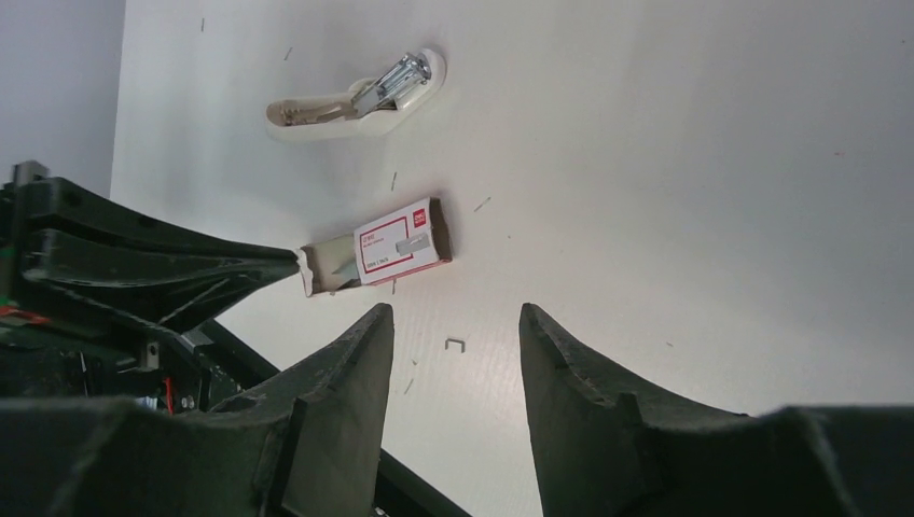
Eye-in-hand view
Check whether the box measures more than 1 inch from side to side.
yes
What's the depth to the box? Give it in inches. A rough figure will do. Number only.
11
